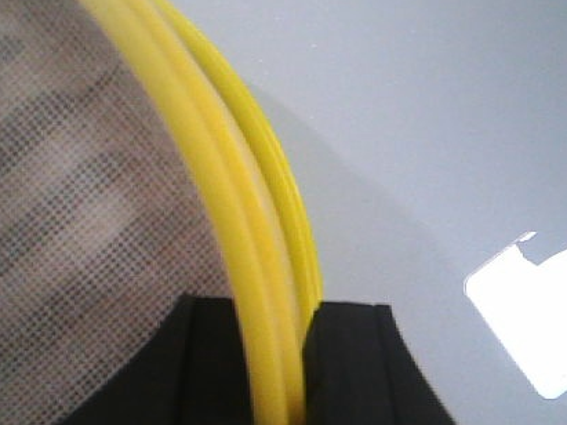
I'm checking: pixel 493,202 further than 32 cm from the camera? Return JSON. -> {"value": false}
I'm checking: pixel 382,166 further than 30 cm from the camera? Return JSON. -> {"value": false}
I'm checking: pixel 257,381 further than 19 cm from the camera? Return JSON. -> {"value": false}
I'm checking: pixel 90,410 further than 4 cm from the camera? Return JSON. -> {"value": true}
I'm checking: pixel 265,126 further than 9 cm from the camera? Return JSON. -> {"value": true}
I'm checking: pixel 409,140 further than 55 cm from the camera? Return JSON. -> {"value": false}
